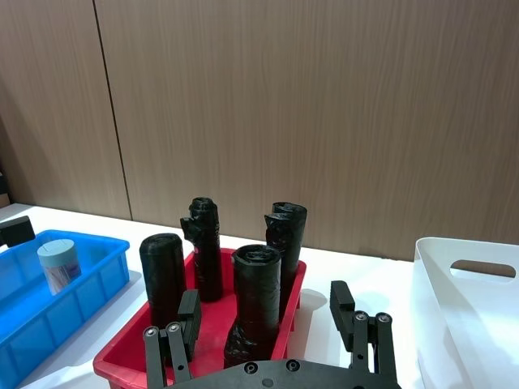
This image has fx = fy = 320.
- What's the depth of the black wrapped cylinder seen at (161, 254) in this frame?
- ~33.4 centimetres
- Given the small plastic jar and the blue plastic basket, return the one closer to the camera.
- the blue plastic basket
